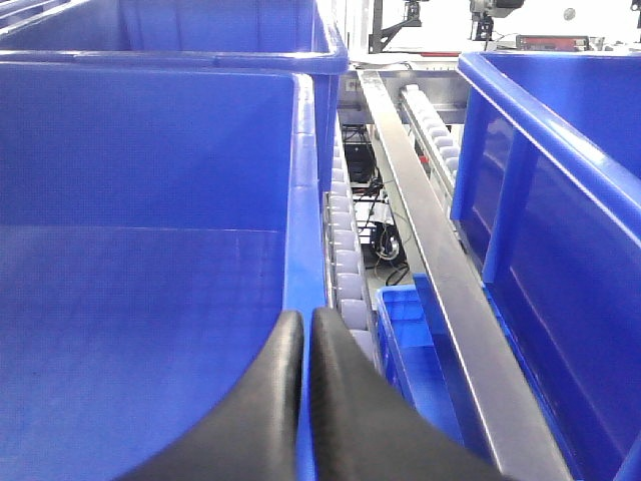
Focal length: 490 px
Tell me if the spot at pixel (287, 323) is farther away than the spot at pixel (128, 323). Return a boolean. False
What's the z-distance of the spot at pixel (509, 56) from the camera? (in m) 0.445 m
Work out whether the spot at pixel (530, 271) or the spot at pixel (611, 182) is the more distant one. The spot at pixel (530, 271)
Estimate the distance that separates the spot at pixel (128, 323) and the spot at pixel (239, 438). (in m) 0.338 m
What's the depth of the spot at pixel (134, 335) in this frame? (in m) 0.365 m
How far is the spot at pixel (239, 438) from where the picture was taken? (in m) 0.066 m
What's the straight distance from the spot at pixel (134, 335) over to the spot at pixel (509, 56)? (in m) 0.392 m
